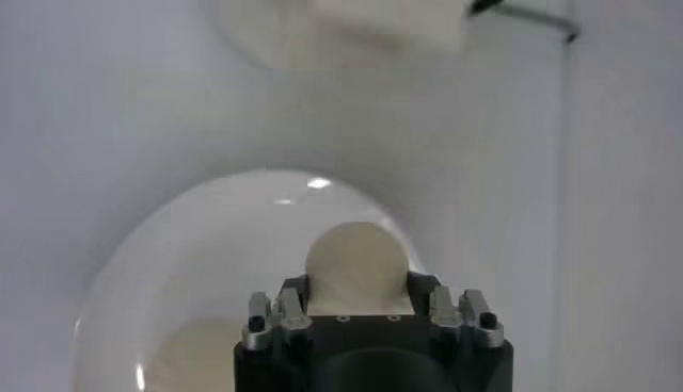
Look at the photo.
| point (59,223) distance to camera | 27.3 centimeters. |
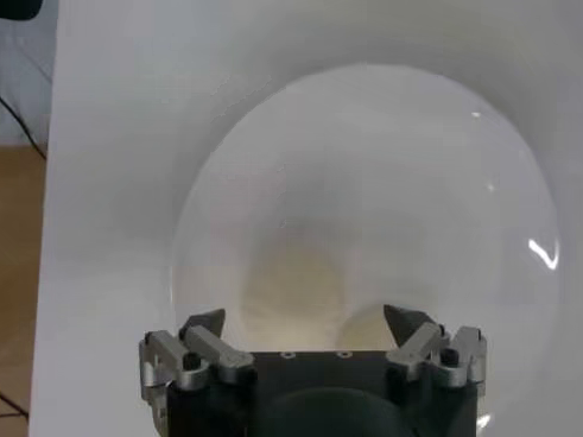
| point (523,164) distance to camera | 31.4 centimeters. |
